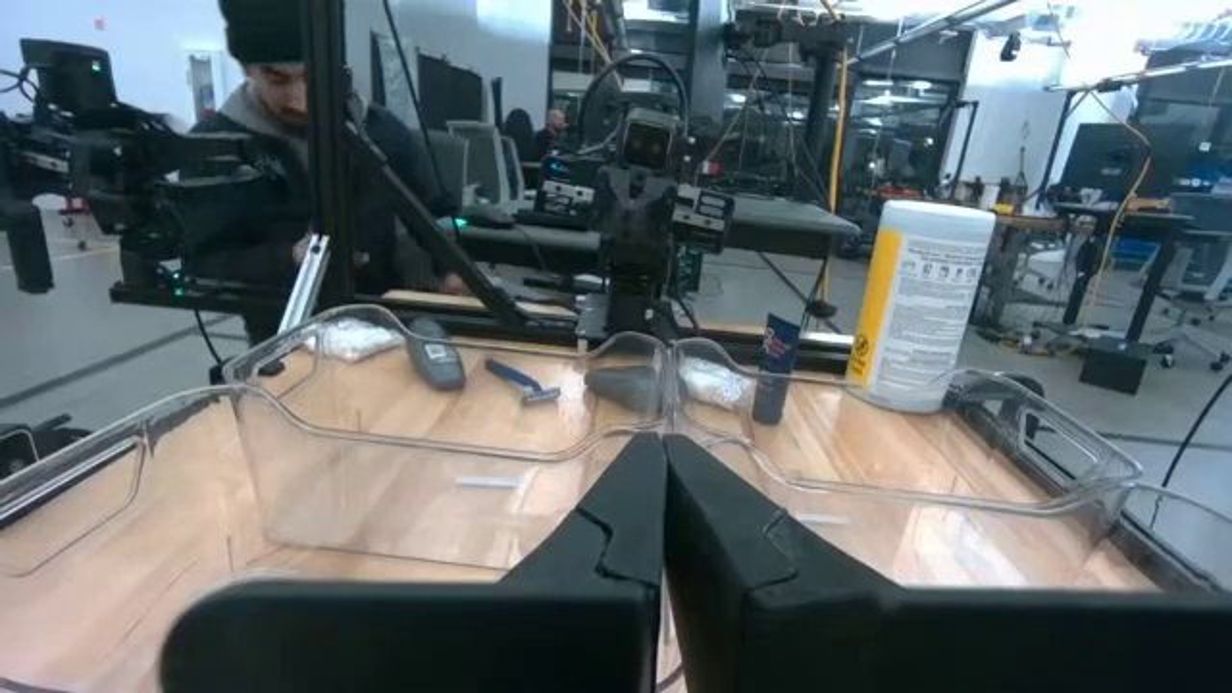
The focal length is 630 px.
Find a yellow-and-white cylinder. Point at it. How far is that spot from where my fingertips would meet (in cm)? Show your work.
Where the fingertips would meet: at (670, 458), depth ≈ 10.9 cm
Yellow-and-white cylinder: at (934, 237), depth ≈ 61.2 cm
Forward = object depth - fingertip depth = 61.2 - 10.9 = 50.3 cm
Right of the fingertips ≈ 31.0 cm
Down from the fingertips ≈ -13.2 cm
Distance = sqrt(forward^2 + right^2 + down^2) = sqrt(50.3^2 + 31.0^2 + (-13.2)^2) = 60.5 cm
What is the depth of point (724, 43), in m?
1.28
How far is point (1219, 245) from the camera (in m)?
3.94
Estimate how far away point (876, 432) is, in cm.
60.9
